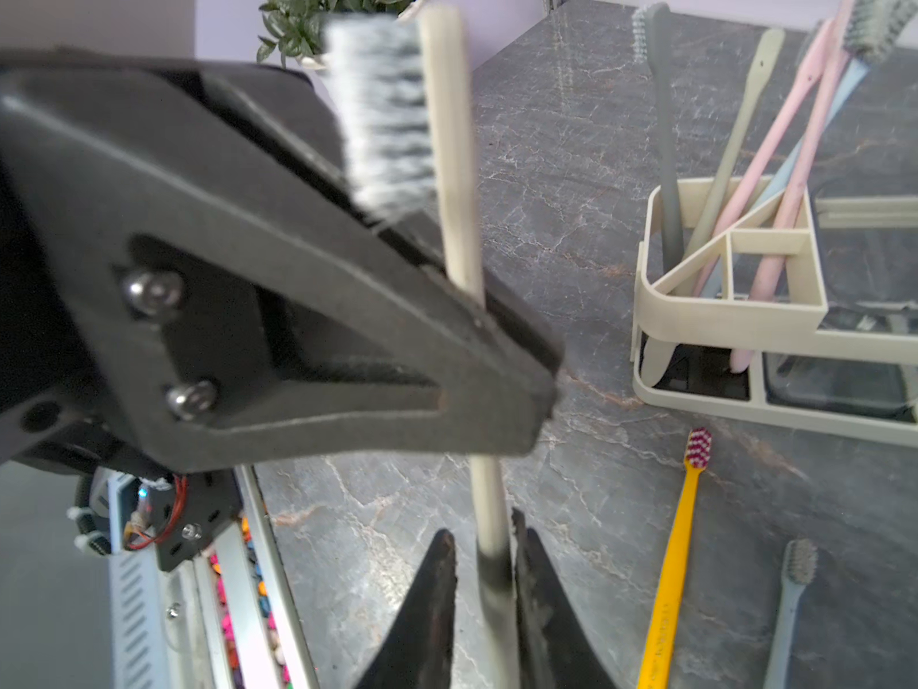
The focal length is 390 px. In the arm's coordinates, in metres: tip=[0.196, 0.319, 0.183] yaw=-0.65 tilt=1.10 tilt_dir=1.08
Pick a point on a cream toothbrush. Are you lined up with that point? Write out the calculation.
Cream toothbrush: at (400, 84)
Where the gripper would land if lowered straight down: (483, 555)
Gap right in the picture ≈ 0.012 m, ignoring height (the point only appears left of the landing spot because of the viewpoint)
Gap up in the picture ≈ 0.044 m
Picture right, in the arm's axes = (cos(yaw), sin(yaw)) = (cos(-0.65), sin(-0.65)) = (0.796, -0.605)
Picture up, in the arm's axes = (-sin(yaw), cos(yaw)) = (0.605, 0.796)
Move = gap right · picture right + gap up · picture up = 0.012 · (0.796, -0.605) + 0.044 · (0.605, 0.796) = (0.036, 0.028) m
Goal = tip + move = (0.196, 0.319) + (0.036, 0.028) = (0.232, 0.347) m
Distance to move = √(0.036² + 0.028²) = 0.046 m
Lined up (within 0.02 m)? 0.046 ≥ 0.02, so no
